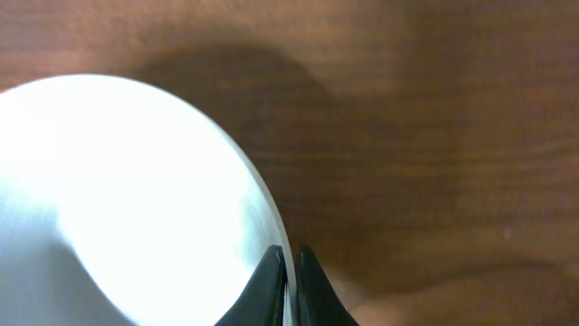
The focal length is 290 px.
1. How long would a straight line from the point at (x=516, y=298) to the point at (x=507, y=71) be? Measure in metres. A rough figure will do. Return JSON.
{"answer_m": 0.09}
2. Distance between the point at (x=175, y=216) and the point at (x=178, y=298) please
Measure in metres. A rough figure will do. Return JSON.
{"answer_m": 0.03}
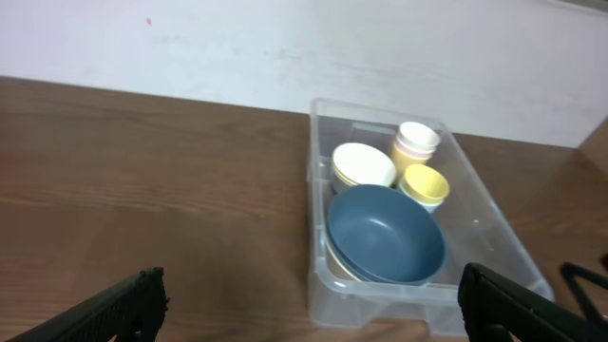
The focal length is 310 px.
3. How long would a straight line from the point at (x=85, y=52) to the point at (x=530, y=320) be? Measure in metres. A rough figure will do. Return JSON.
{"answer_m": 0.82}
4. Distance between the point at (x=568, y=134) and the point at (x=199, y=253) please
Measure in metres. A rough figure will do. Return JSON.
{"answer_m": 1.10}
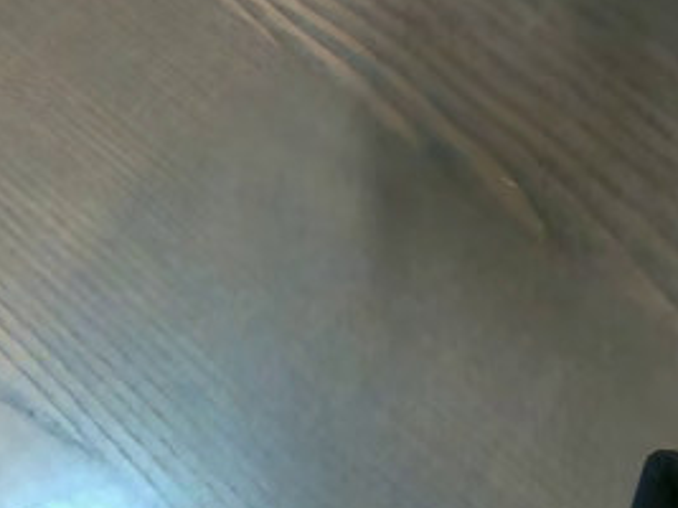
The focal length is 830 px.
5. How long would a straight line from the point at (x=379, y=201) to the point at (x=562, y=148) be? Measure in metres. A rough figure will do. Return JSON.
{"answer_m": 0.08}
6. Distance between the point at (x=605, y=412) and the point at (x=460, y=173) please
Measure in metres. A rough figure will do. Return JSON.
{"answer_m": 0.11}
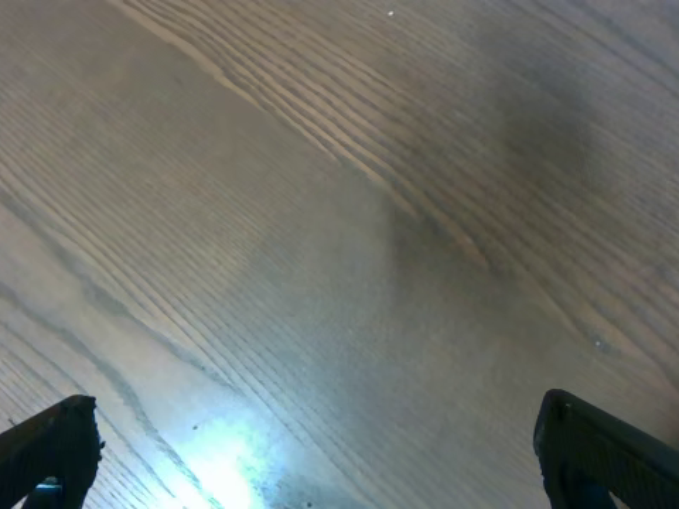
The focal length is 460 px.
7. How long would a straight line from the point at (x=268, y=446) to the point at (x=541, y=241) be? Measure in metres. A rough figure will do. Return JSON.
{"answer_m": 0.25}
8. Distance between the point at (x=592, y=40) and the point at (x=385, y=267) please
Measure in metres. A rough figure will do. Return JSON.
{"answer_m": 0.24}
